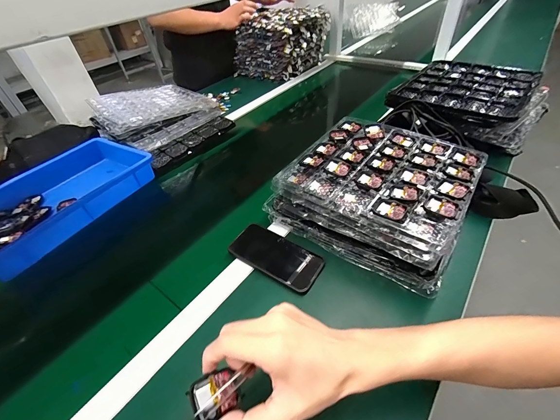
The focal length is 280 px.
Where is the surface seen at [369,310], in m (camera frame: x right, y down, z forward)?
(0.141, 0.158, 0.435)

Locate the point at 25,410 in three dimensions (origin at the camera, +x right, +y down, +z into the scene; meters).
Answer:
(-0.327, 0.258, 0.355)

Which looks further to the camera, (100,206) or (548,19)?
(548,19)

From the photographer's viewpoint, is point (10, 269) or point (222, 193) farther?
point (222, 193)

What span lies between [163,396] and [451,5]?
1.32 m

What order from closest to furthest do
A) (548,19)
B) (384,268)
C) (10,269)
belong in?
(384,268) → (10,269) → (548,19)

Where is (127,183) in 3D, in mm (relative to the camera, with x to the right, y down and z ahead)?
(-348, -59, 630)

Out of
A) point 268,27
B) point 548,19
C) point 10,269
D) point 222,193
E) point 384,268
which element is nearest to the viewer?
point 384,268

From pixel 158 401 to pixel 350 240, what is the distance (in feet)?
1.16

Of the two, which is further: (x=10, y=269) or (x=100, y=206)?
(x=100, y=206)

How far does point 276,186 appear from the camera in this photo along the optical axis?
19.51 inches

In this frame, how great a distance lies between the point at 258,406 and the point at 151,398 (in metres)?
0.21

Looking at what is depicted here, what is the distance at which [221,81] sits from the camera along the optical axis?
123.2cm

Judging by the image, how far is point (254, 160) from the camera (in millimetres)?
1626

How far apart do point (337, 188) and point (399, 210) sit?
0.344ft

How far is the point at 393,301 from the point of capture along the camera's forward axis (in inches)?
17.01

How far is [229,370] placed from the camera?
0.887 ft

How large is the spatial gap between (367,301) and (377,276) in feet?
0.14

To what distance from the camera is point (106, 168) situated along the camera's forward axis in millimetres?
744

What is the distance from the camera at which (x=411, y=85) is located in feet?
2.34

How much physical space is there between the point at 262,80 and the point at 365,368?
1.16m

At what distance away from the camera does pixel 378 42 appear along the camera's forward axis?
1.60 meters

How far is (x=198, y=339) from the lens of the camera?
417mm
